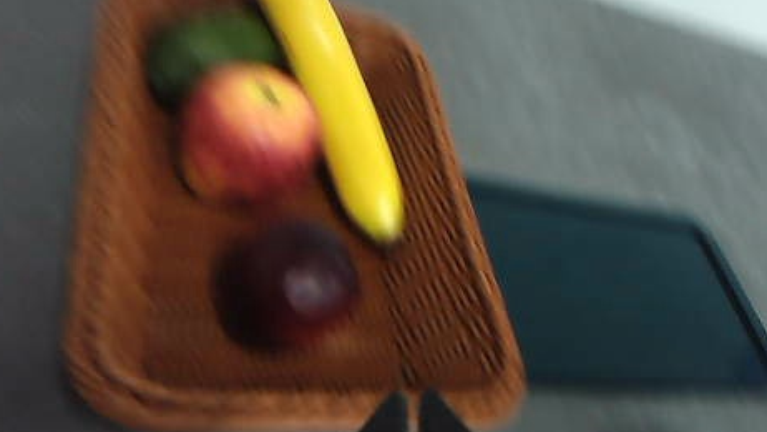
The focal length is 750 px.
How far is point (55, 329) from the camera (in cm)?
33.1
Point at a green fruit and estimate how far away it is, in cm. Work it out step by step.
Pixel: (205, 40)
Edge pixels: (148, 77), (267, 27)
Span in the image = sqrt((267 - 148)**2 + (77 - 27)**2) = 129 px
True span ~ 7.3 cm
Distance from the camera = focal length * true span / span in the image = 750 * 7.3 / 129 = 42.4 cm
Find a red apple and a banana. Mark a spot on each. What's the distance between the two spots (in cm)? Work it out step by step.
Red apple: pixel (248, 122), depth ~ 35.8 cm
Banana: pixel (299, 14), depth ~ 41.9 cm
Offset in the image plane ~ 7.0 cm
Depth offset = 41.9 - 35.8 = 6.1 cm
Straight-line distance = sqrt(offset in the image plane**2 + depth offset**2) = sqrt(7.0**2 + 6.1**2) = 9.3 cm
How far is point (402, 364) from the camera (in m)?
0.391
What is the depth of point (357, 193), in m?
0.411
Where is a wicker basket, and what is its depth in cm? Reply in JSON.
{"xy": [156, 363], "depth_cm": 33.2}
